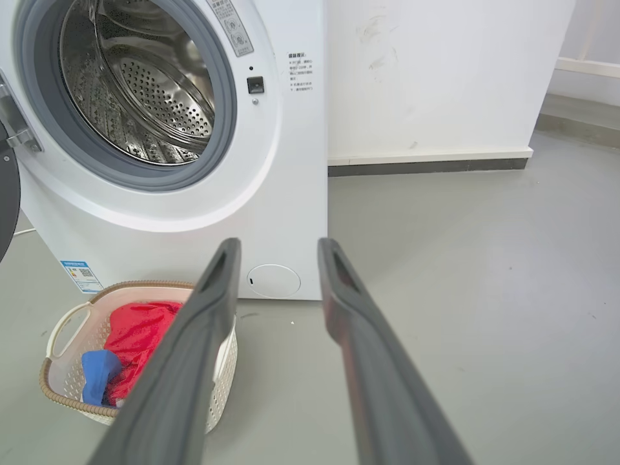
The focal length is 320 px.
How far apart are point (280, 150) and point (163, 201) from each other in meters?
0.249

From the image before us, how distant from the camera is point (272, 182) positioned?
511mm

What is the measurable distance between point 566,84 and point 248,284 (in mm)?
1616

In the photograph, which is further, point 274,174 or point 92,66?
point 92,66

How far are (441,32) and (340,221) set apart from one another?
57.9cm

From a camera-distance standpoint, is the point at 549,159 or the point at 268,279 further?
the point at 549,159

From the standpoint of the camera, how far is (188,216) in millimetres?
578

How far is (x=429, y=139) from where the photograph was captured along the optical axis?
3.521ft

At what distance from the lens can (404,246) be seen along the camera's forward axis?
87.8 cm

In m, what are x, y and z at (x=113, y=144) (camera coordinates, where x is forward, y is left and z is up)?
(0.584, 0.387, 0.175)

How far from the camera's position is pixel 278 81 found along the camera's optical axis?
1.392ft

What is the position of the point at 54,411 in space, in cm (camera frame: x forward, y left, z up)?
(54.4, 48.4, -34.2)

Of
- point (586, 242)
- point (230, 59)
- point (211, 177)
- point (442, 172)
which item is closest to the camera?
point (230, 59)

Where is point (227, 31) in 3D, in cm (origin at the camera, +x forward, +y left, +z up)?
(39.3, 10.6, 25.7)

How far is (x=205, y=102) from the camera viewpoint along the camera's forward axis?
0.791m

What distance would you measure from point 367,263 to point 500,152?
64.0cm

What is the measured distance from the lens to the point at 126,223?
1.900ft

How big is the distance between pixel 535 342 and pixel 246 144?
0.656 metres

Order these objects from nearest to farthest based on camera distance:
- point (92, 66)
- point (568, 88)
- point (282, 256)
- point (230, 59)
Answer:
point (230, 59) → point (282, 256) → point (92, 66) → point (568, 88)

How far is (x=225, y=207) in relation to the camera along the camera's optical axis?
56.1 centimetres

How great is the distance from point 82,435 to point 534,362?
828 millimetres

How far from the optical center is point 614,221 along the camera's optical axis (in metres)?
0.914

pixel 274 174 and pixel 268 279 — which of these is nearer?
pixel 274 174
